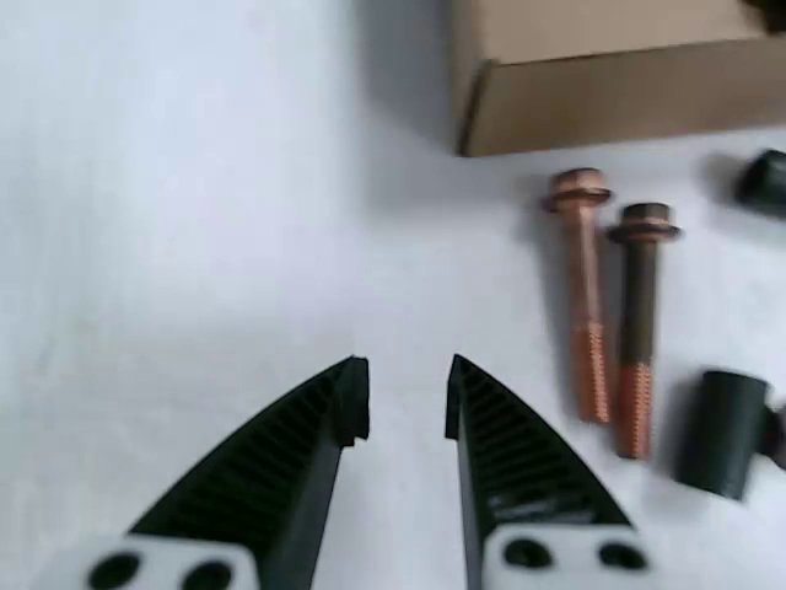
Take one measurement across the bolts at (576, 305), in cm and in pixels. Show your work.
Real size ≈ 6.9 cm
Edges: (576, 169), (576, 398)
Size in pixels = 398 - 169 = 229 px
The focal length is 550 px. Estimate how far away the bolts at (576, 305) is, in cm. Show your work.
Depth = focal length * real size / size in pixels = 550 * 6.9 / 229 = 16.6 cm
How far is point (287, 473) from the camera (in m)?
0.095
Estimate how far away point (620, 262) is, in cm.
17.7
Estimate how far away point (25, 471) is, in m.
0.170
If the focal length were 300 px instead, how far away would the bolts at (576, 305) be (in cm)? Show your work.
Depth = focal length * real size / size in pixels = 300 * 6.9 / 229 = 9.0 cm
